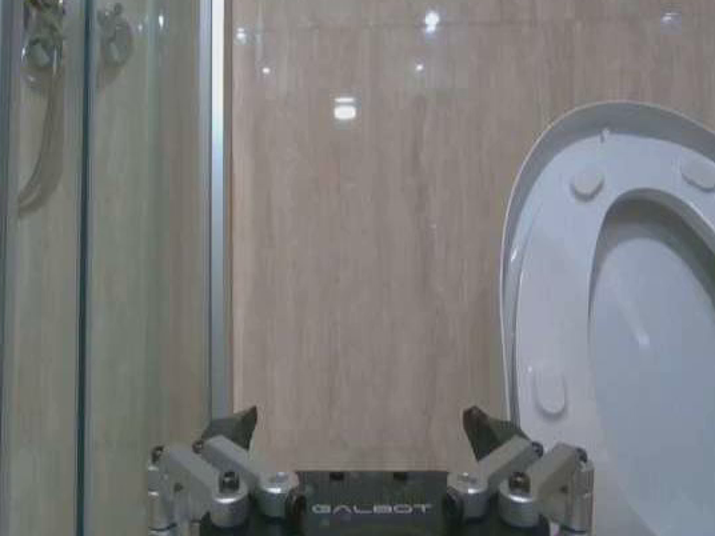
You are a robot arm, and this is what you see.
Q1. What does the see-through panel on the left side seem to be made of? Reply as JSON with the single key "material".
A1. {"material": "glass"}

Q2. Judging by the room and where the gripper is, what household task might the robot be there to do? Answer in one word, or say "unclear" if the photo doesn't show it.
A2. unclear

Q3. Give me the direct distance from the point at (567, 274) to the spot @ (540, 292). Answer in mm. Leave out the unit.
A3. 37

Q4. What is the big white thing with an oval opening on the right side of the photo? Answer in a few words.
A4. a raised toilet seat

